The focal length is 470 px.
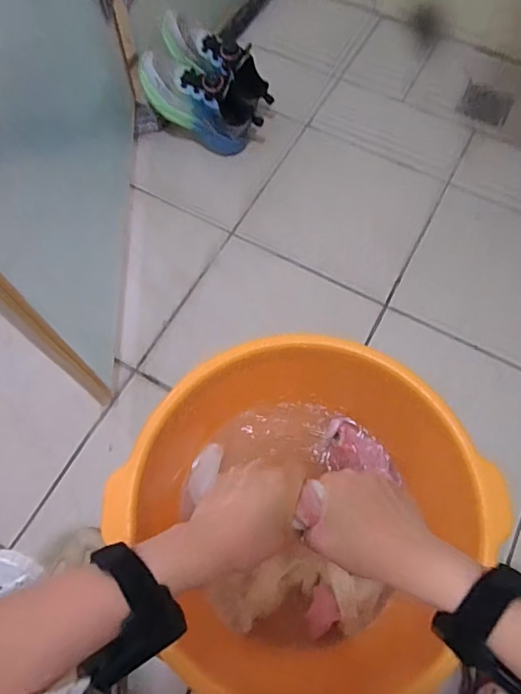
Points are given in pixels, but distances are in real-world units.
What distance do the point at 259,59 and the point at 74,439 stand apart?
0.842m

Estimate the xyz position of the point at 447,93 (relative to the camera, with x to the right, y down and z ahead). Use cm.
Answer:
(40.2, -54.4, 101.6)

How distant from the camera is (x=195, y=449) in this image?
63.5 cm

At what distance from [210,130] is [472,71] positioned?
59.0cm

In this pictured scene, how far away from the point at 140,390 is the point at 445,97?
0.883 metres

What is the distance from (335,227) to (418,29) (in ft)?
1.900

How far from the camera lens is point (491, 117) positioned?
3.285 feet

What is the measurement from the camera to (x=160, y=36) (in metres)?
0.856

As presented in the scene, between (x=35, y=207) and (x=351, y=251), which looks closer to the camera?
(x=35, y=207)

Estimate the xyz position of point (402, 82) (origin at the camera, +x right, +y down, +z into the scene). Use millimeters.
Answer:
(304, -567, 1013)

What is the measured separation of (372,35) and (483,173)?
1.375ft

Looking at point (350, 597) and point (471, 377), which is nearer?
point (350, 597)

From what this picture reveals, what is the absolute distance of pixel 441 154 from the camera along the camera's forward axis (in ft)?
3.177

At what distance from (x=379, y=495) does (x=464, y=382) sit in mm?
492

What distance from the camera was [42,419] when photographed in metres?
0.699

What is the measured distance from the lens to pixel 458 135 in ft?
3.278

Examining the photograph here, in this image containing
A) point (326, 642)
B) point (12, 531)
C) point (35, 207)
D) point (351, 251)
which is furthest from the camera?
point (351, 251)

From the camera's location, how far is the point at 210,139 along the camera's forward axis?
0.896 m

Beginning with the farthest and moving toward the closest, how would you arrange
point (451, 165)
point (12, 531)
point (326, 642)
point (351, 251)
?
point (451, 165) → point (351, 251) → point (12, 531) → point (326, 642)

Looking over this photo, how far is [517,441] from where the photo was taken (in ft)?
2.403

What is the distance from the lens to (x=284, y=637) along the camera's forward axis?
1.857 feet

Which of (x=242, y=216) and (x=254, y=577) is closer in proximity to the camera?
(x=254, y=577)

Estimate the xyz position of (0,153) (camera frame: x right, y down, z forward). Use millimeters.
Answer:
(-382, -285, 697)
